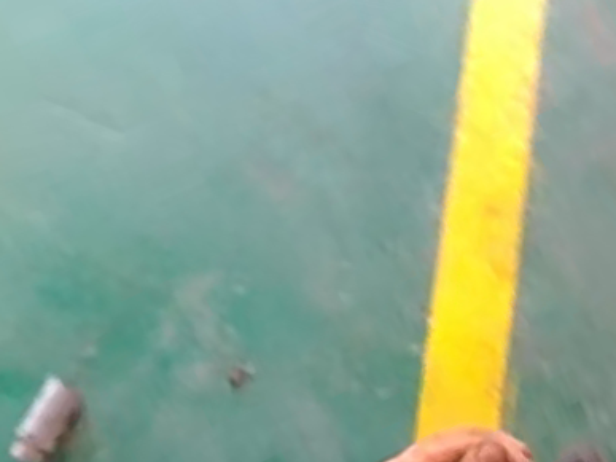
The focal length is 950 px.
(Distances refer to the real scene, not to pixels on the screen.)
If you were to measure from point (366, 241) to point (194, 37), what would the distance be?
0.482 meters

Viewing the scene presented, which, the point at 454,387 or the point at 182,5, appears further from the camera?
the point at 182,5

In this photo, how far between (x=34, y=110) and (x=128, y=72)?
0.558 ft

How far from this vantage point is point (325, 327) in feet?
4.974

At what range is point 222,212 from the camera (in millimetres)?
1611

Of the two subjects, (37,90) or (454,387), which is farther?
(37,90)

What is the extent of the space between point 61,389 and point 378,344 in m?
0.491

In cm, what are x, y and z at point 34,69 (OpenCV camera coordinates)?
(-46.3, -27.4, 173.6)

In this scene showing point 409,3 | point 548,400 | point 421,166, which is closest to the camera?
point 548,400

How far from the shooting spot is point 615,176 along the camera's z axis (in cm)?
154.3

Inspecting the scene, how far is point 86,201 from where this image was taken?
5.356ft

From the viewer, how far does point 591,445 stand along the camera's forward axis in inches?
52.70

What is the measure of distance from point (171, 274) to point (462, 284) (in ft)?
1.548

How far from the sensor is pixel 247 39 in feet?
5.583

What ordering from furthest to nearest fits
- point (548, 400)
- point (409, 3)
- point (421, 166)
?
point (409, 3) > point (421, 166) > point (548, 400)

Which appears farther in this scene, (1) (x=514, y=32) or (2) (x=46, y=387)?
(1) (x=514, y=32)

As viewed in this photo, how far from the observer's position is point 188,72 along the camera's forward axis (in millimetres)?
1691

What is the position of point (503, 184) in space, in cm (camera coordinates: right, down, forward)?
(32.5, -7.8, 155.7)

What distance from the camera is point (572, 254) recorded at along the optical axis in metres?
1.508

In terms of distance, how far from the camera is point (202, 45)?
171.4cm

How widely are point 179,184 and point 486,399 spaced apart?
2.032ft

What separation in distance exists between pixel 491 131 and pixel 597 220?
0.776 feet

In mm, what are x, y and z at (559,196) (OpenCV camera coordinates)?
(417, -58, 1545)
